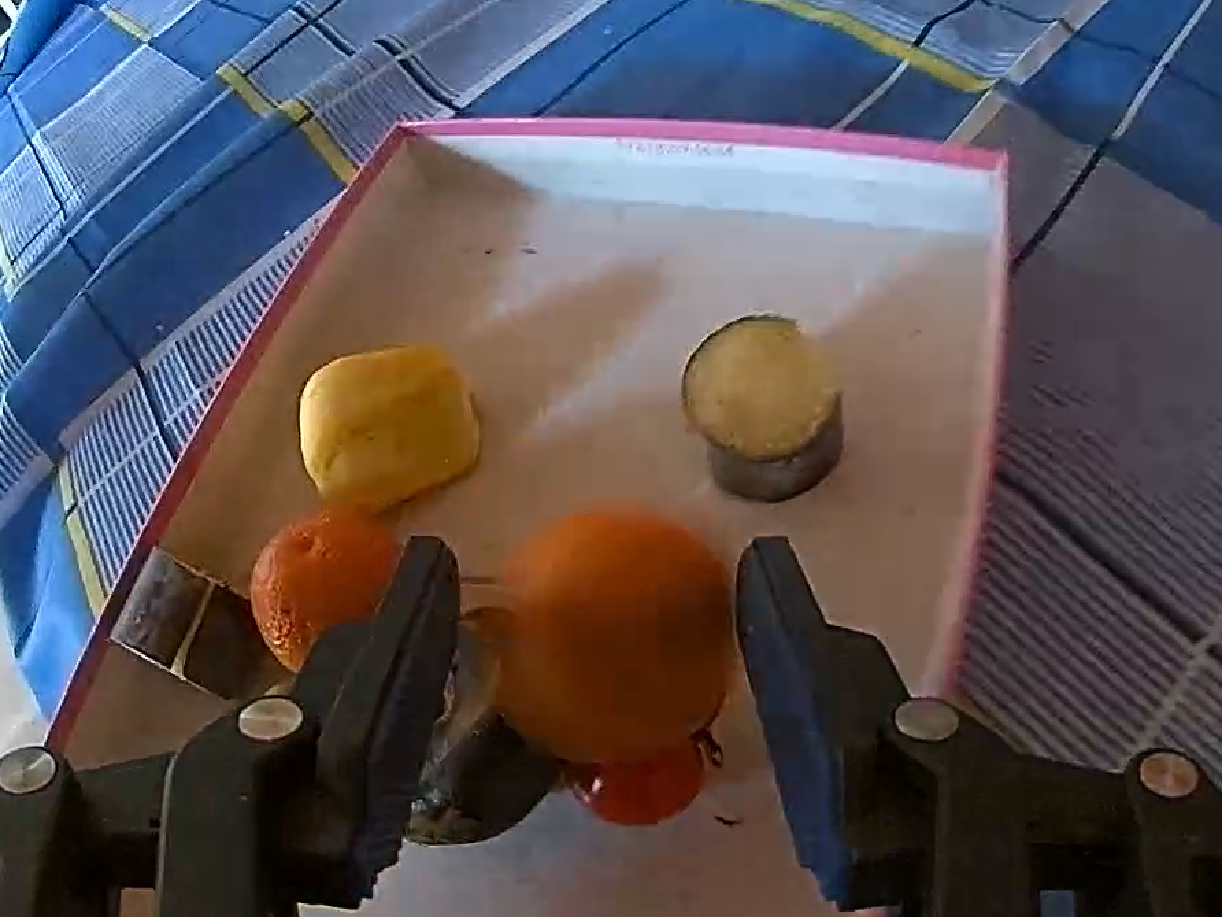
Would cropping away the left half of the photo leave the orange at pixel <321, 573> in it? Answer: no
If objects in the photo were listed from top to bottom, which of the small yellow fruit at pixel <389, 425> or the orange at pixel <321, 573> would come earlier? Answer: the small yellow fruit
